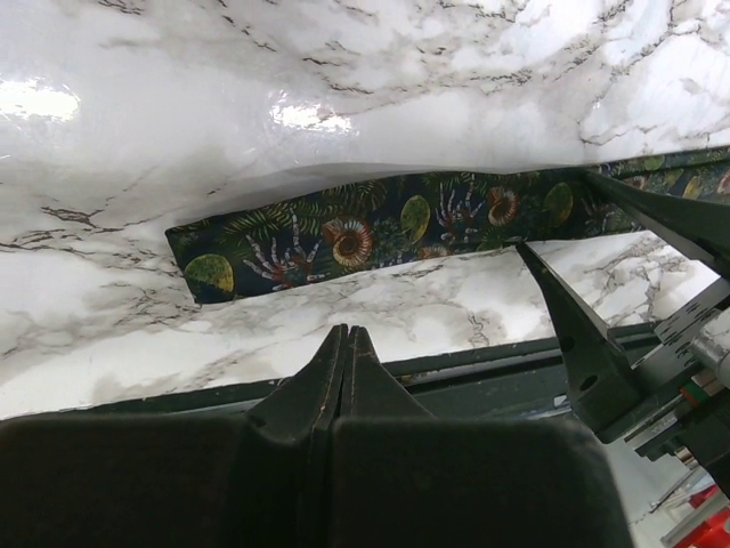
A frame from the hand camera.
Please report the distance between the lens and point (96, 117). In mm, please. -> 142
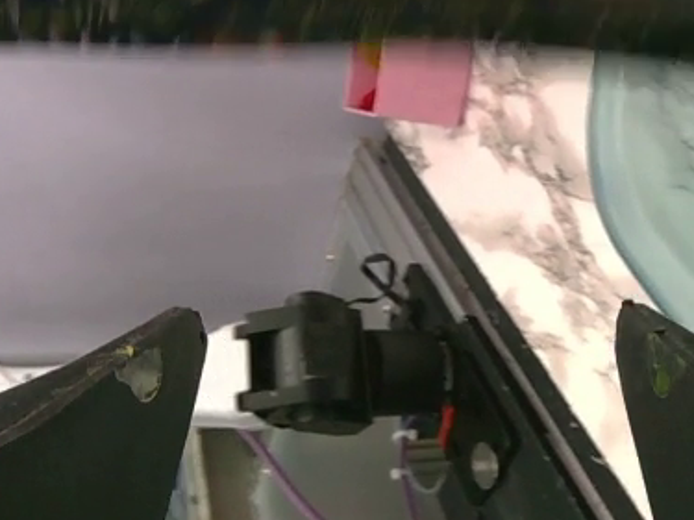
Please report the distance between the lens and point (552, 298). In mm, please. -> 434
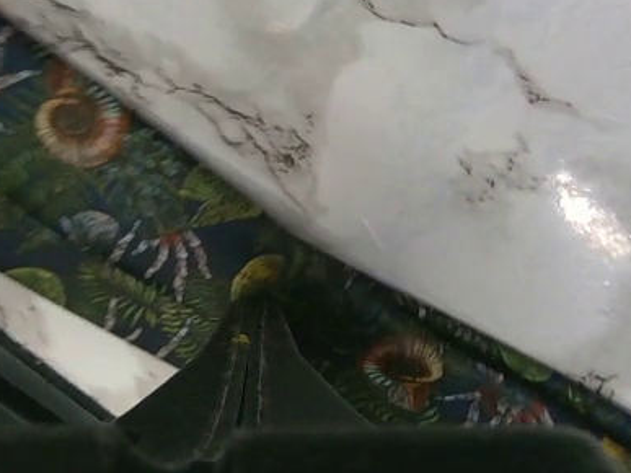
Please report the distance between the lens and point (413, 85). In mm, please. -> 119
